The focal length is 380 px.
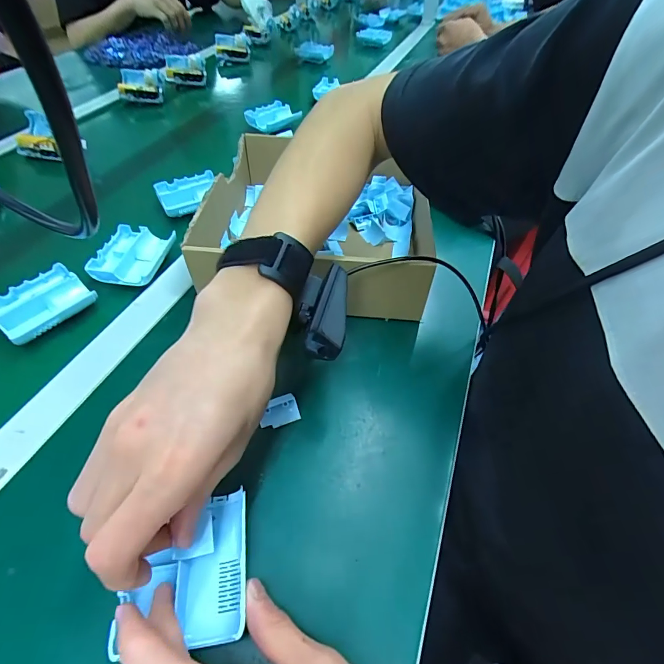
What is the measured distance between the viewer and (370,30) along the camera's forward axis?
1022 millimetres

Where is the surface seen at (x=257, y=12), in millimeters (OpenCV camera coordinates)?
(-181, -773, 929)

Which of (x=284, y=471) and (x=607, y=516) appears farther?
(x=284, y=471)

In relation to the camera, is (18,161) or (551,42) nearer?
(551,42)

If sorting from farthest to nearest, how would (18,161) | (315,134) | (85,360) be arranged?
1. (18,161)
2. (85,360)
3. (315,134)

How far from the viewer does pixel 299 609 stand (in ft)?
0.780

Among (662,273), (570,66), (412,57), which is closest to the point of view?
(662,273)

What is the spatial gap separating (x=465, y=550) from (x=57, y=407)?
0.345m

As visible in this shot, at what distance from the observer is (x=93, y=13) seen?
3.182 ft

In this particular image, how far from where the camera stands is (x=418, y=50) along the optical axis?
102.3 cm

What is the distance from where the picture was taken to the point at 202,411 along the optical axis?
18.9cm

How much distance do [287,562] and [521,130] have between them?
30.6 cm

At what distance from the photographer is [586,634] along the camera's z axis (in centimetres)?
22.1

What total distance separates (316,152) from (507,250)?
30.1cm

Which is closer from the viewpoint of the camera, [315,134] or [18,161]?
[315,134]

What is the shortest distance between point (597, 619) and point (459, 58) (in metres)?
0.340

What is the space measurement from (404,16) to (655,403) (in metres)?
1.433

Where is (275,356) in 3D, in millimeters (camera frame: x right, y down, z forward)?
(-33, 15, 225)

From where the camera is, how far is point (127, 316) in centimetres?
38.1

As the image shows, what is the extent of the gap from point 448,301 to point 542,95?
0.185 meters

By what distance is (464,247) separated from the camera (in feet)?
1.533

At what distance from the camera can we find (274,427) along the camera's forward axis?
1.016 feet

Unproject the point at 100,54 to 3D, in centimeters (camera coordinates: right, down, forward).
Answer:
(-51.4, -61.5, 85.2)
